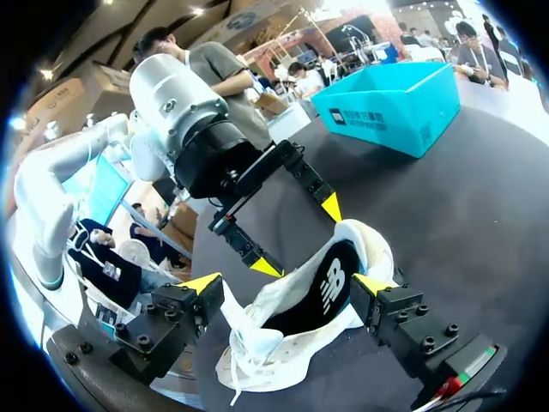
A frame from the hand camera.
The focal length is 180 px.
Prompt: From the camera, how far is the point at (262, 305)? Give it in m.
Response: Roughly 0.163 m from the viewpoint.

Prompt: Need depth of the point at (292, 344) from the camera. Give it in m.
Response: 0.120 m.

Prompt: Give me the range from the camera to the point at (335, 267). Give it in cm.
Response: Around 16.8 cm.

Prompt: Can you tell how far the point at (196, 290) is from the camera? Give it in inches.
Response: Approximately 3.1 in.

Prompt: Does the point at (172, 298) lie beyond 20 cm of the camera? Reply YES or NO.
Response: NO.

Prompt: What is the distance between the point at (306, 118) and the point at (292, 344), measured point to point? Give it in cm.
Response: I get 141.6 cm.

